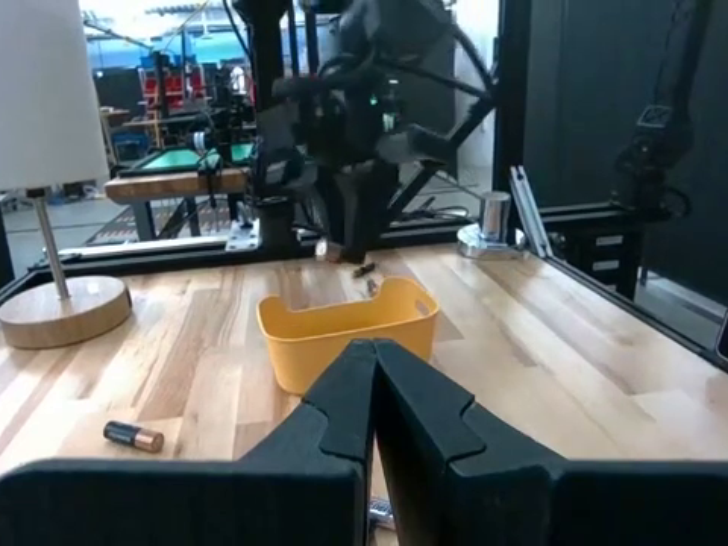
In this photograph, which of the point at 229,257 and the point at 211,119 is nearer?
the point at 229,257

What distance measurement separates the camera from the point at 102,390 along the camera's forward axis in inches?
17.01

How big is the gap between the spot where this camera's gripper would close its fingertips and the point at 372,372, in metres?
0.024

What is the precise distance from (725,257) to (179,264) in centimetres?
171.0

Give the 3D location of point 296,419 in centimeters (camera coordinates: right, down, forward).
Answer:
(-0.9, 2.0, 6.8)

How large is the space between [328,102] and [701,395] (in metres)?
0.370

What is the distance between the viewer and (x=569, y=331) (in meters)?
0.500

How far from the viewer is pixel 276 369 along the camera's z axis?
0.406 m

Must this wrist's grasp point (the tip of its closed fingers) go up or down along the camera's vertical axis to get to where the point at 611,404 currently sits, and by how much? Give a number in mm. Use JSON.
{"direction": "down", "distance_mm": 82}

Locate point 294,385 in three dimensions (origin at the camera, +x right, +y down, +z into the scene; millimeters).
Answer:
(-57, 93, 399)

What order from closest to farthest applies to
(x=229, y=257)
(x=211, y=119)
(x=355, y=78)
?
(x=355, y=78) → (x=229, y=257) → (x=211, y=119)

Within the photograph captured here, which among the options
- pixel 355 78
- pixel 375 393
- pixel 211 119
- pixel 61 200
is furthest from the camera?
pixel 61 200

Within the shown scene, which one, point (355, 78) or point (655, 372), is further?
point (655, 372)

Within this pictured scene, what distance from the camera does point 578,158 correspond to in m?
2.103

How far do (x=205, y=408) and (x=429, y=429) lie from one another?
37.6cm

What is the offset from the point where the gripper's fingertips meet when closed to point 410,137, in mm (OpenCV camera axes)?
(29, -117, 245)

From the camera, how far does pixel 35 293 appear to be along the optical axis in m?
0.575

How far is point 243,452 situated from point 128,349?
225 mm

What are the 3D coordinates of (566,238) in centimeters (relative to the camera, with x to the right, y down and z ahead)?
(30.8, -5.2, 77.1)

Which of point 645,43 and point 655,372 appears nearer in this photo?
point 655,372

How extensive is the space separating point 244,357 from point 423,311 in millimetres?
181

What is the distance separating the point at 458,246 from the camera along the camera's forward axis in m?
0.731

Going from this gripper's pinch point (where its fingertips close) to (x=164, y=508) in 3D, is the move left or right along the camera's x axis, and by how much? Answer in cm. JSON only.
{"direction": "left", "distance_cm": 1.7}

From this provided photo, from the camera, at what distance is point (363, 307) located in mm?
471

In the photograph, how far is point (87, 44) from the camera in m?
0.533

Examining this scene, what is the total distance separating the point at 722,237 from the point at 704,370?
4.950ft

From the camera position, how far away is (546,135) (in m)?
2.275
